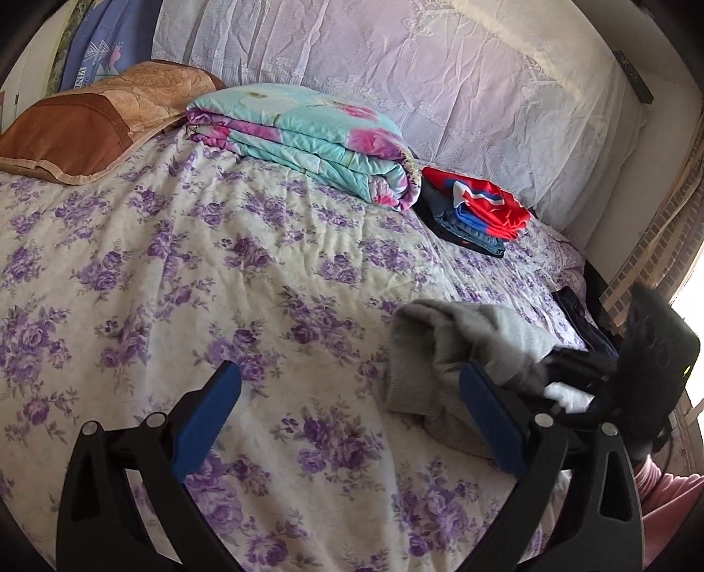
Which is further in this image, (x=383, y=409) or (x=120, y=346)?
(x=383, y=409)

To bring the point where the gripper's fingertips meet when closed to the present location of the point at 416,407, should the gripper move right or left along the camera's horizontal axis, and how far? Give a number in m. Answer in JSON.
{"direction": "right", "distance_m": 0.048}

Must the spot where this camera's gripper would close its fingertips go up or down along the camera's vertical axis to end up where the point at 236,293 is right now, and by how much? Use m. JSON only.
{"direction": "up", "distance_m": 0.031}

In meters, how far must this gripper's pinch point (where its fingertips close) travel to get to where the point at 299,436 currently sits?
0.061

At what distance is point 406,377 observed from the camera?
0.621ft

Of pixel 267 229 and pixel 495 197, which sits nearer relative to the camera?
pixel 267 229

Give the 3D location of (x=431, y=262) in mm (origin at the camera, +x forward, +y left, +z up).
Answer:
(380, -120, 39)

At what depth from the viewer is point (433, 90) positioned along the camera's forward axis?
2.084 feet

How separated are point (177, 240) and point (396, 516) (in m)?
0.270

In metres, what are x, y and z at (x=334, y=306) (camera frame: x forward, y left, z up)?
(0.242, 0.014, -0.016)

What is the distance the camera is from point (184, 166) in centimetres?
27.6

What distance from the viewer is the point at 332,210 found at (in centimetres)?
37.0

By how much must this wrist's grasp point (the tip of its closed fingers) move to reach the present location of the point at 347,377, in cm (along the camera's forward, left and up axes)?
(5.9, 0.1, -2.9)

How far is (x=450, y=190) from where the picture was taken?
0.503 m

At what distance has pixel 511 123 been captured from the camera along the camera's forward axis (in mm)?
661

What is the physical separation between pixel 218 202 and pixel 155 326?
0.180 meters

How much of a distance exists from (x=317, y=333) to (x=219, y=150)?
36.6 centimetres

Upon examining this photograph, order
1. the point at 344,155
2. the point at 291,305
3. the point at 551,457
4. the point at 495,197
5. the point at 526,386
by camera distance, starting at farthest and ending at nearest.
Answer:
the point at 495,197 → the point at 344,155 → the point at 291,305 → the point at 526,386 → the point at 551,457

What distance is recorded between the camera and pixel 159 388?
118 mm

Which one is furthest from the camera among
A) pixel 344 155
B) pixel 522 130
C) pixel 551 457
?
pixel 522 130

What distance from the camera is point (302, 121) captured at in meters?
0.380

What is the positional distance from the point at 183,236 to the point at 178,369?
13.5 centimetres

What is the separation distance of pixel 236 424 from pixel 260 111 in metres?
0.450

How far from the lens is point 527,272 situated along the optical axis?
706 mm

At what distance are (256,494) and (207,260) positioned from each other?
18.0 cm

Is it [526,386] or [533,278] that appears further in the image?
[533,278]

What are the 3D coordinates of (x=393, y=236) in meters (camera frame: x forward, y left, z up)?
(0.386, -0.063, 0.077)
